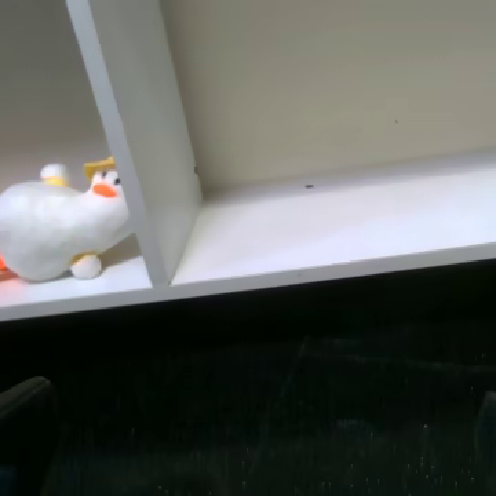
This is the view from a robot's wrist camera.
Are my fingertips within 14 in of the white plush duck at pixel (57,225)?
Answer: yes
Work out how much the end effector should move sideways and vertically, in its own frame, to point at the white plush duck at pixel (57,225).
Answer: left 6.4 in and down 2.5 in
